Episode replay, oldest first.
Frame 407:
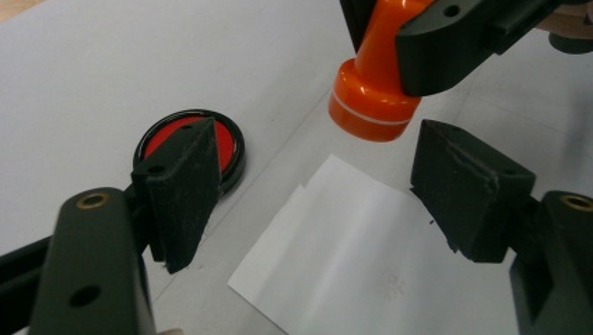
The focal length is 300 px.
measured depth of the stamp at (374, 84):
8cm
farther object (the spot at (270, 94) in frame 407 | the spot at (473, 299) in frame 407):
the spot at (270, 94) in frame 407
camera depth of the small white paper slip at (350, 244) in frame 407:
17cm
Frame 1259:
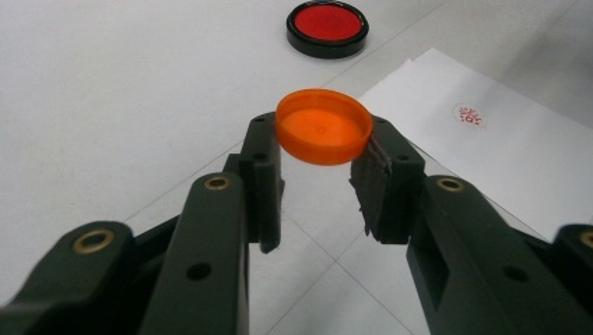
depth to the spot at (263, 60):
24cm
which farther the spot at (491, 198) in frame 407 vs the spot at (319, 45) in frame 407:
the spot at (319, 45) in frame 407
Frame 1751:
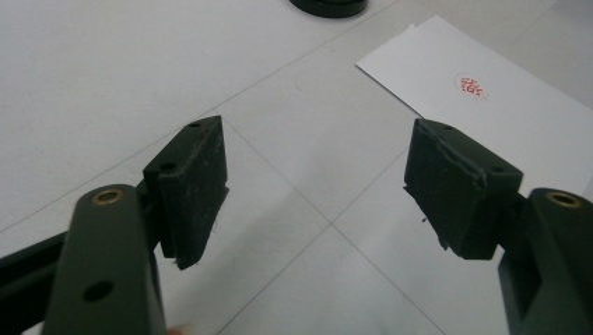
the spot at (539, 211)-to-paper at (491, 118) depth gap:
13cm
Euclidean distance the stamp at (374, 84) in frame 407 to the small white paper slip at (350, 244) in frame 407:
11cm
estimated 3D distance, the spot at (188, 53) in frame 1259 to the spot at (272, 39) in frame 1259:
7cm
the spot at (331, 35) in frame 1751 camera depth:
22cm
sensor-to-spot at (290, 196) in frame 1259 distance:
17cm
